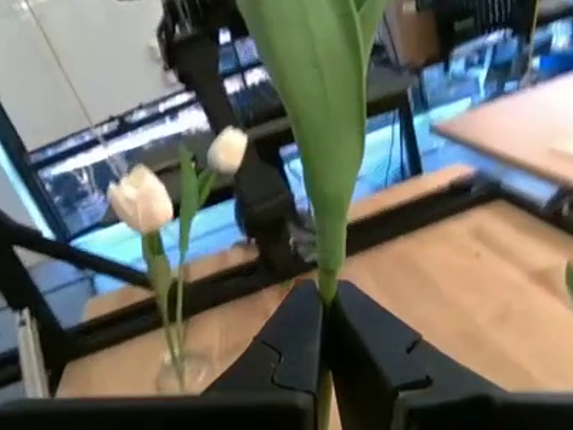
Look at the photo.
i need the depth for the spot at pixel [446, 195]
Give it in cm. 78.8 cm
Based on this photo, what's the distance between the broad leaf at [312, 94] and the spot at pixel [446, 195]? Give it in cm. 74.5 cm
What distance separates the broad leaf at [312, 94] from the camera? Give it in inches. 3.7 in
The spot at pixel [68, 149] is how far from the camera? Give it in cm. 304.2 cm
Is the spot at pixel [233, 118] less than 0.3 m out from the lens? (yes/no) no
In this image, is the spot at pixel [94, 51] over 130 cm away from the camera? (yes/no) yes
